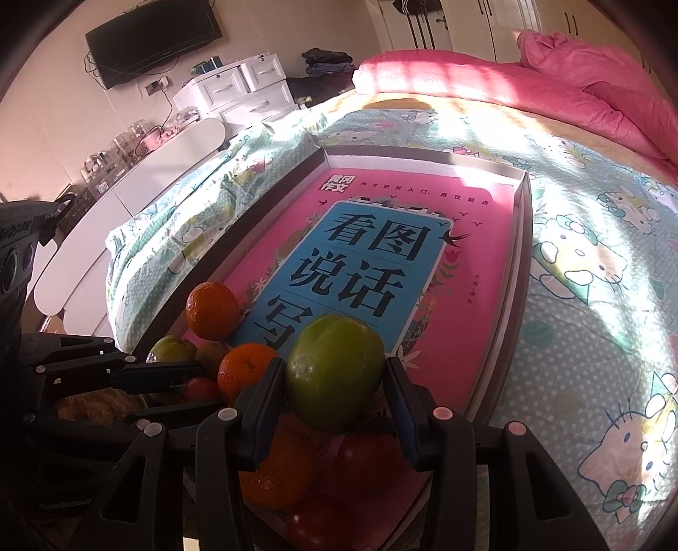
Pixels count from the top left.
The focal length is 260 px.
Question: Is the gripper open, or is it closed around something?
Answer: It is closed around a green fruit.

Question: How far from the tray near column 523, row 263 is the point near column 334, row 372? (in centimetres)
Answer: about 12.1 centimeters

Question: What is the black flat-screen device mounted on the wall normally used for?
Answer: Watching shows and videos

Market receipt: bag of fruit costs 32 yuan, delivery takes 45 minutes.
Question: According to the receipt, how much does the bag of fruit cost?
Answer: 32 yuan

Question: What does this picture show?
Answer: A black robotic gripper is at a round green fruit over a shallow box holding a pink book and other produce, set on a bed in a bedroom.

